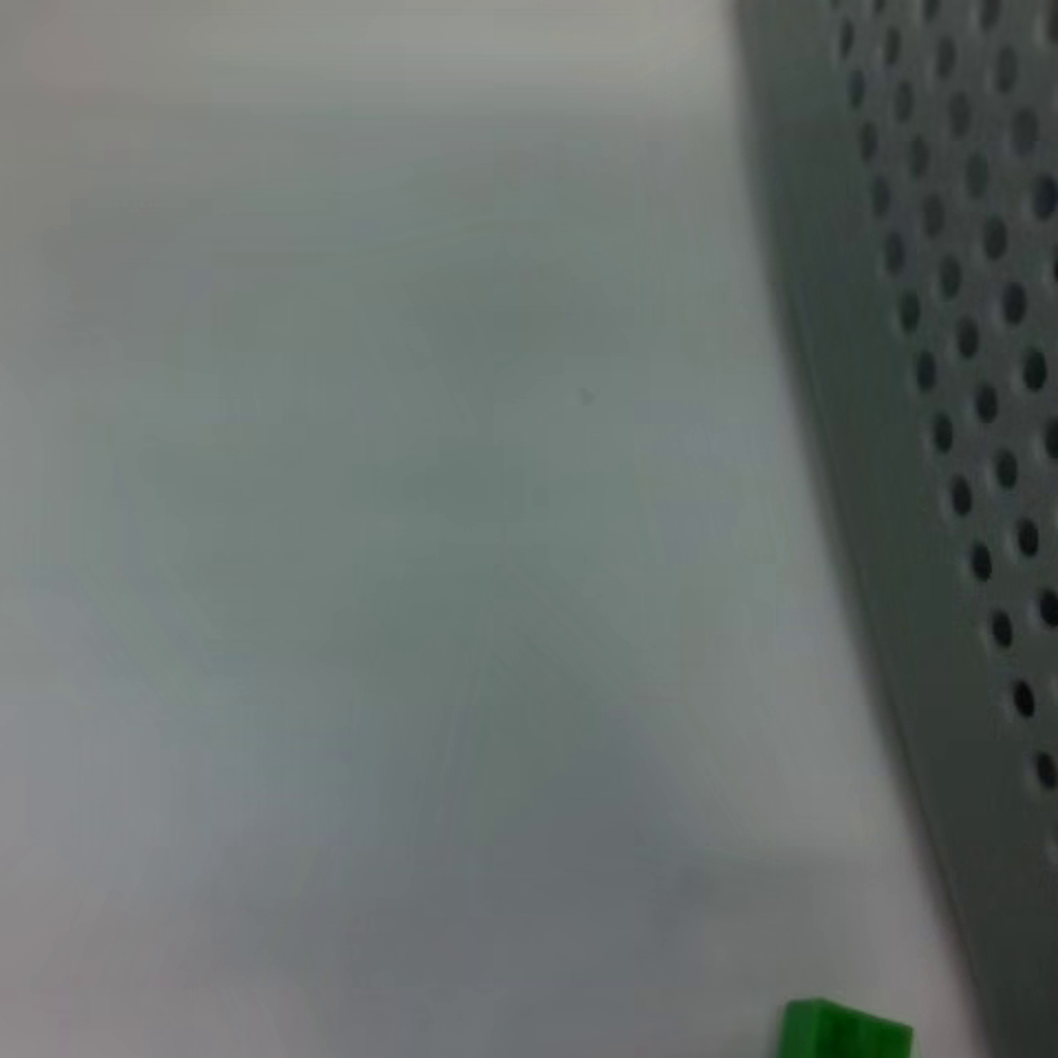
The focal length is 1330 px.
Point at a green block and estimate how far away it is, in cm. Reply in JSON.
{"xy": [810, 1019], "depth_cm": 20.6}
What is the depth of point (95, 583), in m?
0.21
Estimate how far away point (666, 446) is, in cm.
24.0
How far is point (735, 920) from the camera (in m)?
0.21
